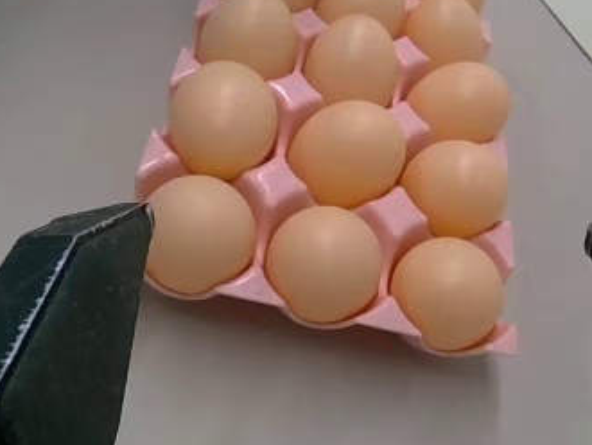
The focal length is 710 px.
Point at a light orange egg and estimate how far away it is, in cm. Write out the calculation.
Pixel: (354, 61)
Edges: (307, 57), (397, 60)
Apparent size = √((397 − 307)² + (60 − 57)²) = 90 px
Physical size ≈ 3.6 cm
Distance = focal length × physical size / apparent size = 710 × 3.6 / 90 = 28.4 cm
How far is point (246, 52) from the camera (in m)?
0.274
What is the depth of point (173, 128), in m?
0.244
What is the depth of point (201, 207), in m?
0.217
